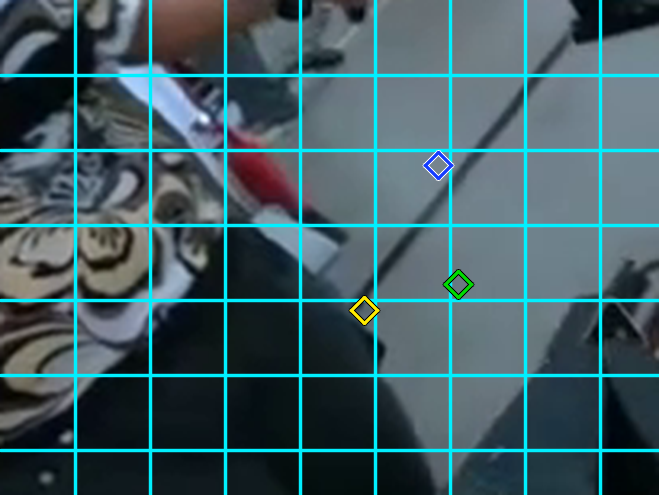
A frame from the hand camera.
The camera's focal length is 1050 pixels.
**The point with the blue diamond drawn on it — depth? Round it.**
3.0 m

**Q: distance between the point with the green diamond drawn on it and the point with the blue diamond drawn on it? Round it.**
0.7 m

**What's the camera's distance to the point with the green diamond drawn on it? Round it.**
2.5 m

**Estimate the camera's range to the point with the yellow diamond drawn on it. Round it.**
2.7 m

